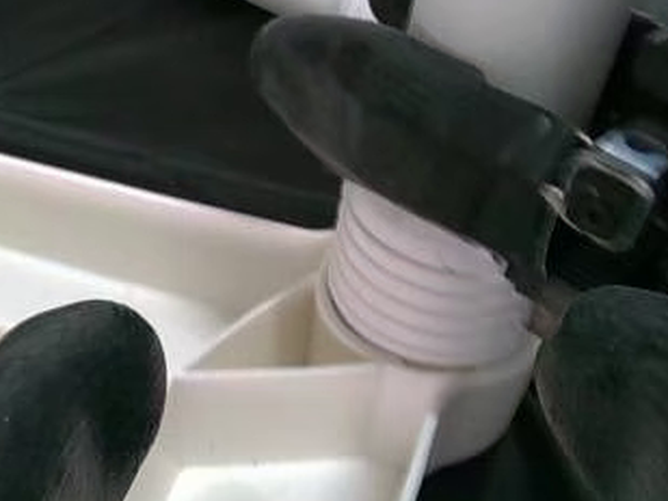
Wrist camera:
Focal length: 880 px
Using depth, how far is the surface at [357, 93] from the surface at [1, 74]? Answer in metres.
~0.216 m
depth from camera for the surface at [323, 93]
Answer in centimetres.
Looks like 14.2 cm.
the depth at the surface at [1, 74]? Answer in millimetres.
The surface at [1, 74] sits about 310 mm away.
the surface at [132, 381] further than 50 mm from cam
Yes
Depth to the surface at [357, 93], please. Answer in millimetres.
It's roughly 136 mm from the lens.
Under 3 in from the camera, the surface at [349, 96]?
No
